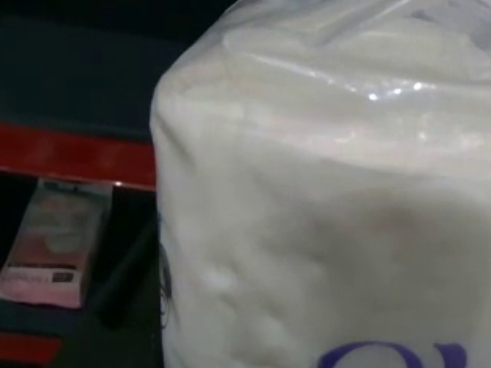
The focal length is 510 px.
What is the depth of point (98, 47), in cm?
46.0
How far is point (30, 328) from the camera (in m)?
0.71
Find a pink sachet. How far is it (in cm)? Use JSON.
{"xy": [42, 278], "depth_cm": 71.2}
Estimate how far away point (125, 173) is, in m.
0.40
